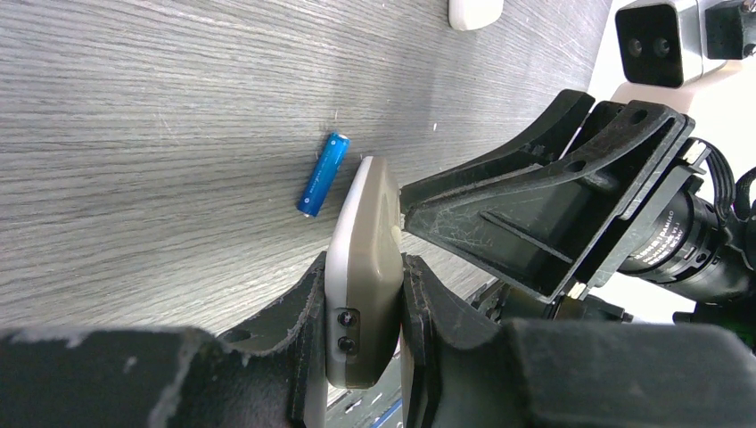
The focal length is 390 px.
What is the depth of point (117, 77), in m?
0.11
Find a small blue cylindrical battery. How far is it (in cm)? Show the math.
Location: (324, 174)
Opposite edges: (305, 215), (342, 135)
Size in pixels = sqrt((342 - 305)^2 + (215 - 135)^2) = 88 px
True size ≈ 4.3 cm
Depth = focal length * true size / size in pixels = 390 * 4.3 / 88 = 19.1 cm
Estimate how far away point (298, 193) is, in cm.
18.7
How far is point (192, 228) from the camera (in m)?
0.15
